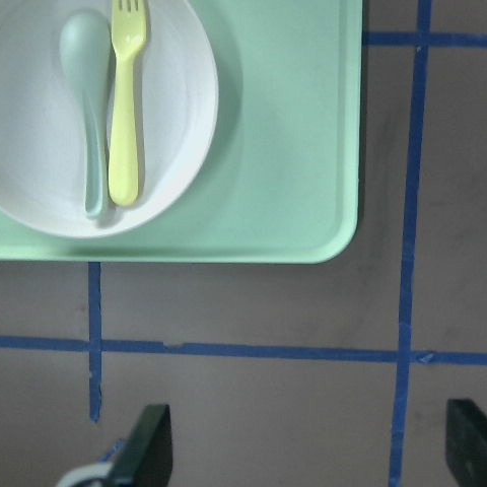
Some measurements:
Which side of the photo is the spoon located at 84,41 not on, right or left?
right
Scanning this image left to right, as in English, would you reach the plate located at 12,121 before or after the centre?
before
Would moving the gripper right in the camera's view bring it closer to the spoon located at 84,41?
no
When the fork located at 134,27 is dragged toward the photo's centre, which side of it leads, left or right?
right
